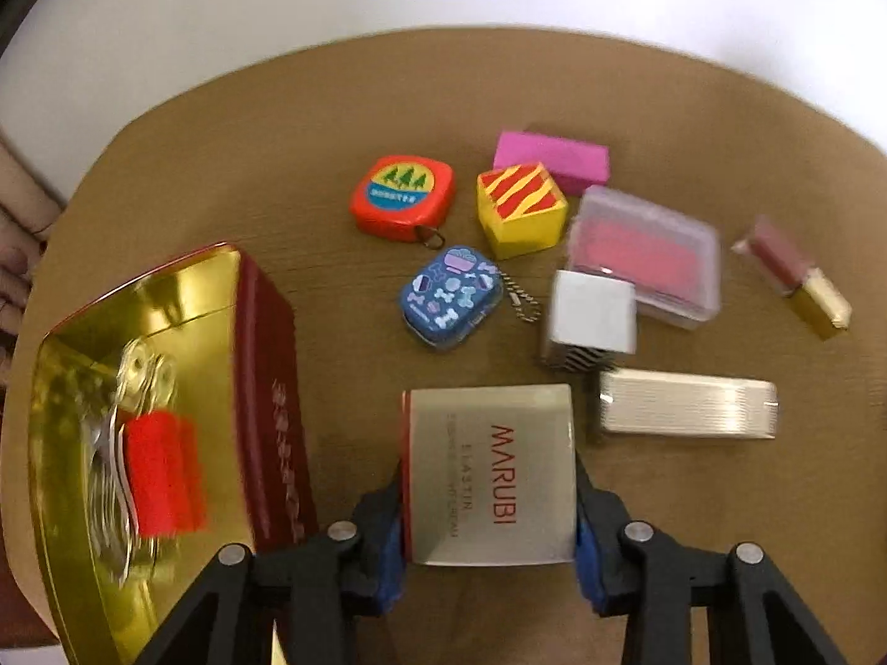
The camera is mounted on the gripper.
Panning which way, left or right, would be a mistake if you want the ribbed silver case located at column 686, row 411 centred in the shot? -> Left
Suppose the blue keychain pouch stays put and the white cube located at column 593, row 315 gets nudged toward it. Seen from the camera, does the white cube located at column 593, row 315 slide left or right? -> Left
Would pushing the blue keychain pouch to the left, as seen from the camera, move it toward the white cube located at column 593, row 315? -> No
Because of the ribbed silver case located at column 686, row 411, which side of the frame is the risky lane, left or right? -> Right
